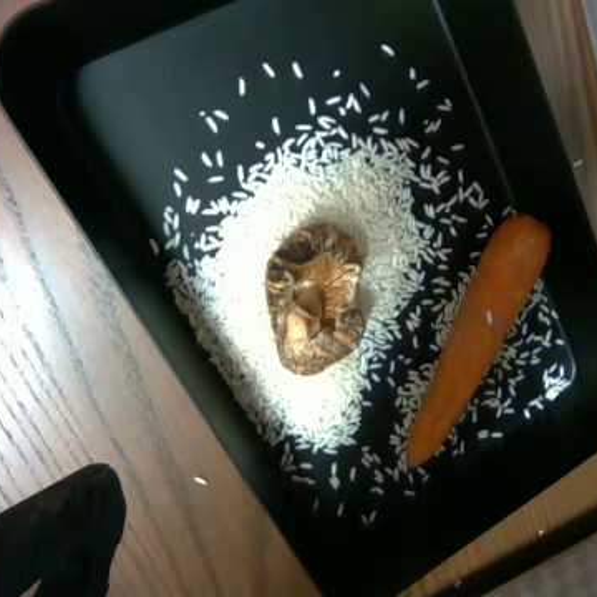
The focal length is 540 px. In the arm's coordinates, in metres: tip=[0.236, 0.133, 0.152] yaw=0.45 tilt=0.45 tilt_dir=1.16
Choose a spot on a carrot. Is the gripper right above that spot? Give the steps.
Carrot: at (519, 246)
Spot straight below the gripper: (254, 317)
Offset right in the image ≈ 0.119 m
Offset up in the image ≈ 0.032 m
Image right, in the arm's axes = (cos(yaw), sin(yaw)) = (cos(0.45), sin(0.45)) = (0.900, 0.435)
Image up, in the arm's axes = (-sin(yaw), cos(yaw)) = (-0.435, 0.900)
Move = offset right × image right + offset up × image up = 0.119 × (0.900, 0.435) + 0.032 × (-0.435, 0.900) = (0.093, 0.081) m
Goal = tip + move = (0.236, 0.133) + (0.093, 0.081) = (0.329, 0.214) m
Length of the move = √(0.093² + 0.081²) = 0.123 m
Lined up (within 0.02 m)? 0.123 ≥ 0.02, so no
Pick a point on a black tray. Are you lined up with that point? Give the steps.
Black tray: at (461, 38)
Spot straight below the gripper: (254, 317)
Offset right in the image ≈ 0.096 m
Offset up in the image ≈ 0.126 m
Image right, in the arm's axes = (cos(yaw), sin(yaw)) = (cos(0.45), sin(0.45)) = (0.900, 0.435)
Image up, in the arm's axes = (-sin(yaw), cos(yaw)) = (-0.435, 0.900)
Move = offset right × image right + offset up × image up = 0.096 × (0.900, 0.435) + 0.126 × (-0.435, 0.900) = (0.032, 0.155) m
Goal = tip + move = (0.236, 0.133) + (0.032, 0.155) = (0.268, 0.288) m
Length of the move = √(0.032² + 0.155²) = 0.158 m
Lined up (within 0.02 m)? 0.158 ≥ 0.02, so no
